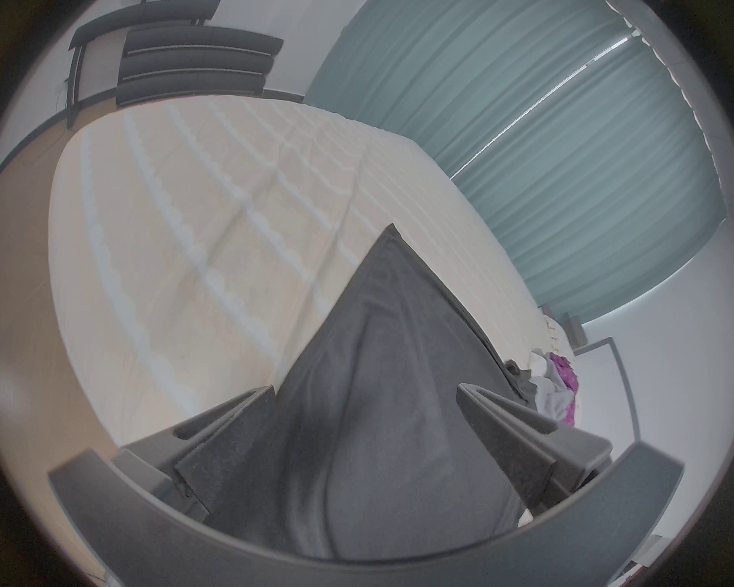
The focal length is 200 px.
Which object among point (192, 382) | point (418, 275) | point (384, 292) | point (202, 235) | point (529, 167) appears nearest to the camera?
point (192, 382)

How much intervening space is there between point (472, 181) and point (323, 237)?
57.62 inches

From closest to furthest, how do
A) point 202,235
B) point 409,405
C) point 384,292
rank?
point 202,235
point 409,405
point 384,292

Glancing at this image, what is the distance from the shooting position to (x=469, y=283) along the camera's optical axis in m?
0.445

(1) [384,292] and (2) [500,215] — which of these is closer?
(1) [384,292]

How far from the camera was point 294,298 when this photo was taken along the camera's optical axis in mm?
181

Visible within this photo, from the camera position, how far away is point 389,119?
1.238 m

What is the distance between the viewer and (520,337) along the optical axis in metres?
0.552

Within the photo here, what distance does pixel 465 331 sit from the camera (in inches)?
12.66

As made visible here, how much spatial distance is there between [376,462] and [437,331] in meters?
0.185

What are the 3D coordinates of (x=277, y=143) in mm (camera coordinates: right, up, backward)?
(-150, 254, -269)

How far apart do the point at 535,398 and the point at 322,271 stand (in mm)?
646

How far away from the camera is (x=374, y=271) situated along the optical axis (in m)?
0.253

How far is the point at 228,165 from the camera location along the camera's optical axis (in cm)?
19.4

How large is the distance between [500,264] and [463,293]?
58.3cm

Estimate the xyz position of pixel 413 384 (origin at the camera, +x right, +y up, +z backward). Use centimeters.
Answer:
(5.3, -10.2, -20.6)

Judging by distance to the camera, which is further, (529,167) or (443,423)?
(529,167)

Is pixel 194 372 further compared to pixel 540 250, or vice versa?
pixel 540 250

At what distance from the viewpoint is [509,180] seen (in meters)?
1.070

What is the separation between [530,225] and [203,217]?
1.722 m

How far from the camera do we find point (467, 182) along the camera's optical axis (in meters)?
1.224

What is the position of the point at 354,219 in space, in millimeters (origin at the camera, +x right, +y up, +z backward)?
(-18, 111, -287)

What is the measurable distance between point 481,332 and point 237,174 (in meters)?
0.469
